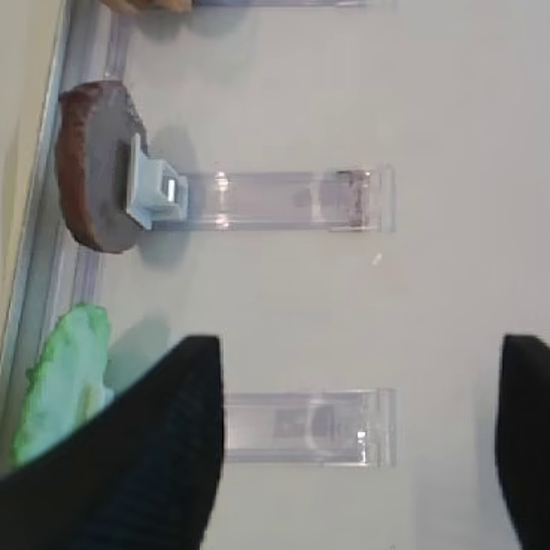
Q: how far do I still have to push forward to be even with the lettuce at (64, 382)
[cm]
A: Approx. 17 cm.
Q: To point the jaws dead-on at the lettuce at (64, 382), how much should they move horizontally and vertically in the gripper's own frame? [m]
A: Shift 0.13 m left and 0.11 m down.
